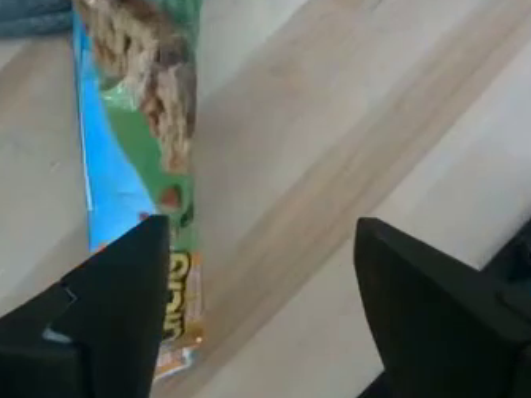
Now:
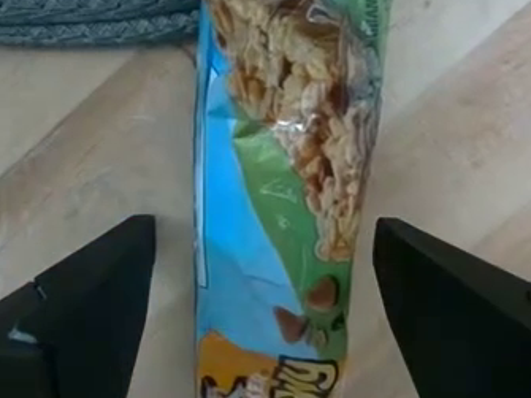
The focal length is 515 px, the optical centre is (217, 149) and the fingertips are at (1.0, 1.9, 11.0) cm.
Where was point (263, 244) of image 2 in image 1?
[126, 166]
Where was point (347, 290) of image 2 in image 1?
[190, 196]
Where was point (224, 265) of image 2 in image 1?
[103, 188]
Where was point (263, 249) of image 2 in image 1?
[127, 170]
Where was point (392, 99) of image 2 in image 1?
[220, 69]
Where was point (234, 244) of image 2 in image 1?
[108, 172]
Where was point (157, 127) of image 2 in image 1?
[49, 95]
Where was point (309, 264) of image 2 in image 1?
[158, 176]
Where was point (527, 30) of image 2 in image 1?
[308, 21]
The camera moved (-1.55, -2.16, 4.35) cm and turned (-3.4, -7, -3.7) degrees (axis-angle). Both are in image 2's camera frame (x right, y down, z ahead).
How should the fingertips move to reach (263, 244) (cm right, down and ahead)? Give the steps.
In image 1: (126, 166)
Lens distortion: small
Corrected for the turn = (126, 166) rotated by (3.4, 7, 3.7) degrees = (190, 132)
Disparity in y = 132 − 244 = -112 px
Pixels from centre = 132 − 149 = -17 px
Depth = (focal length × move down − pixels from centre × move ahead) / disparity = (515 × (-2.16) − (-17) × 4.35) / (-112) = (-1112.4 − (-73.95)) / (-112) = -1038.45 / (-112) = 9.3 cm
Right of the camera = (x − centre x) × depth / focal length = (263 − 217) × 9.3 / 515 = 0.8 cm
Down from the camera = (y − centre y) × depth / focal length = (244 − 149) × 9.3 / 515 = 1.7 cm
From the fingertips = (right, down, depth) − fingertips = (0.8, 1.7, 9.3) − (1.0, 1.9, 11.0) = (-0.2, -0.2, -1.7) cm
Between the fingers? yes
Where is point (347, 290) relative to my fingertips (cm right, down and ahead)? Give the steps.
In image 1: (190, 196)
Lens distortion: small
Corrected for the turn = (190, 196) rotated by (3.4, 7, 3.7) degrees = (251, 166)
Disparity in y = 166 − 290 = -124 px
Pixels from centre = 166 − 149 = 17 px
Depth = (focal length × move down − pixels from centre × move ahead) / disparity = (515 × (-2.16) − 17 × 4.35) / (-124) = (-1112.4 − 73.95) / (-124) = -1186.35 / (-124) = 9.6 cm
Right of the camera = (x − centre x) × depth / focal length = (347 − 217) × 9.6 / 515 = 2.4 cm
Down from the camera = (y − centre y) × depth / focal length = (290 − 149) × 9.6 / 515 = 2.6 cm
From the fingertips = (right, down, depth) − fingertips = (2.4, 2.6, 9.6) − (1.0, 1.9, 11.0) = (1.4, 0.7, -1.4) cm
Between the fingers? yes
